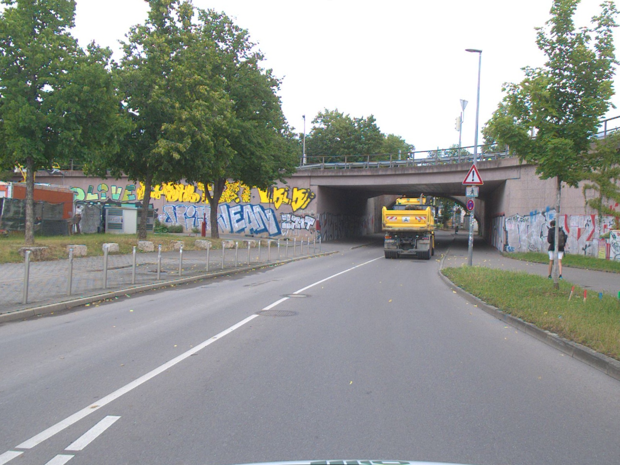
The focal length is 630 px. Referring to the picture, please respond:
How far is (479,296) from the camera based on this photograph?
1423cm

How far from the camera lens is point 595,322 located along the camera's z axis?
8.85 m

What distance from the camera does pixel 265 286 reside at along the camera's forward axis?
17100 millimetres

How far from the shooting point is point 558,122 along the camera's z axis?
13.5 meters

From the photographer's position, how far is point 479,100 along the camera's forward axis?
23198mm

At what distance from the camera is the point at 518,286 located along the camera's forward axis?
15307 mm

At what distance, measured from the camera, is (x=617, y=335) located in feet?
26.4

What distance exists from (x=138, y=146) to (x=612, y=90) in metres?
25.5

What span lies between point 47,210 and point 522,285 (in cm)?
2550

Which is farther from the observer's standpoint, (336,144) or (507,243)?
(336,144)

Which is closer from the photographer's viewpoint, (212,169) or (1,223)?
(1,223)

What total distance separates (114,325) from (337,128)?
2766 inches

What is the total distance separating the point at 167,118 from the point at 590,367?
25.3 metres

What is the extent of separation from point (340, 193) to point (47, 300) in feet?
161

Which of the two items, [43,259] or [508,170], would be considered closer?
[43,259]

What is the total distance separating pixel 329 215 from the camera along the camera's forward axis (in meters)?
55.1

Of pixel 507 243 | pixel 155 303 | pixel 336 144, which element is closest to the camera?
pixel 155 303

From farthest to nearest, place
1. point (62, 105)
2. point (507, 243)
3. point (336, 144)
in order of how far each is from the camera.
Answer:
1. point (336, 144)
2. point (507, 243)
3. point (62, 105)

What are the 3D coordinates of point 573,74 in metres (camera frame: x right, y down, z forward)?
(5.85, -3.34, 13.73)

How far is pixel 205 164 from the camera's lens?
30.1m

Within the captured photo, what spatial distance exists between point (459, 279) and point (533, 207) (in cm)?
1979

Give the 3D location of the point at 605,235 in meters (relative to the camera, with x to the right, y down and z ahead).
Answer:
(14.32, 0.12, 29.91)

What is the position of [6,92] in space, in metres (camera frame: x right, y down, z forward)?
(-10.48, -4.63, 21.90)
